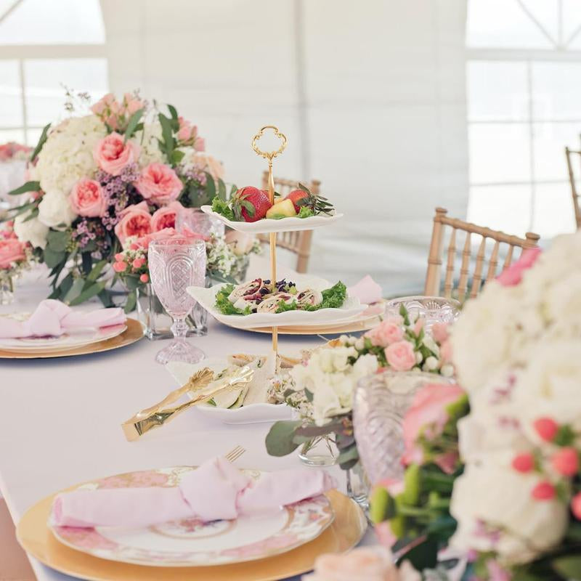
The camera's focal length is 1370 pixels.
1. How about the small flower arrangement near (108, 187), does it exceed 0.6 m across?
nope
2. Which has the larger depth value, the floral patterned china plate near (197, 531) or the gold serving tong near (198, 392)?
the gold serving tong
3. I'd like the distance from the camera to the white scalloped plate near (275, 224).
1.63 m
